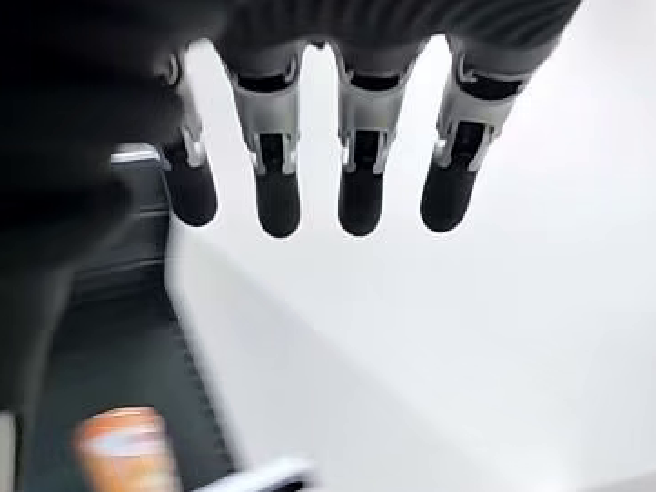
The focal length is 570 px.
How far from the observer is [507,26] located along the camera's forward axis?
9.1cm

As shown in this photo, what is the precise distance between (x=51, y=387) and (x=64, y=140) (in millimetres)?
762

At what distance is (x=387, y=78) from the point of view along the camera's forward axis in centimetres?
14.6

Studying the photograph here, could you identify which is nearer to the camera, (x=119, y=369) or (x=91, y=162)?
(x=91, y=162)

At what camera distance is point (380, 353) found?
0.96 meters

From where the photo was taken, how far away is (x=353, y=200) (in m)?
0.19

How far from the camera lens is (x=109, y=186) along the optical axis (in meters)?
0.06

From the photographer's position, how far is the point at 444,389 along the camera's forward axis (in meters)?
0.97

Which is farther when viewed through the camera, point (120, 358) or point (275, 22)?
point (120, 358)

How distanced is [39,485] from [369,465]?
1.526 feet

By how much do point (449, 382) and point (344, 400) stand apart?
20.3 centimetres

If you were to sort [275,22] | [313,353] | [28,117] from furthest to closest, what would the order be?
[313,353] → [275,22] → [28,117]

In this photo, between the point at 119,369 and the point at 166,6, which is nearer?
the point at 166,6

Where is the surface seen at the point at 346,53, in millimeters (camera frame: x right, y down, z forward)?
(4, -40, 128)

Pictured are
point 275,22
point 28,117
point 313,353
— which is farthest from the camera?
point 313,353

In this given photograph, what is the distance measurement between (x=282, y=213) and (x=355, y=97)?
0.06 meters

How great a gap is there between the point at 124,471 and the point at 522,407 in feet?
2.31

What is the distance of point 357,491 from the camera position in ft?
2.73

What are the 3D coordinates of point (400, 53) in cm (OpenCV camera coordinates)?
(1.3, -3.5, 11.2)

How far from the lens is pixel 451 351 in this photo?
1.01m

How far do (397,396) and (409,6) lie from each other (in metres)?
0.90

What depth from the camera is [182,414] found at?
0.75 meters

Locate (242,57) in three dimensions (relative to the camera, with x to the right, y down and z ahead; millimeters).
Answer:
(-16, -34, 111)
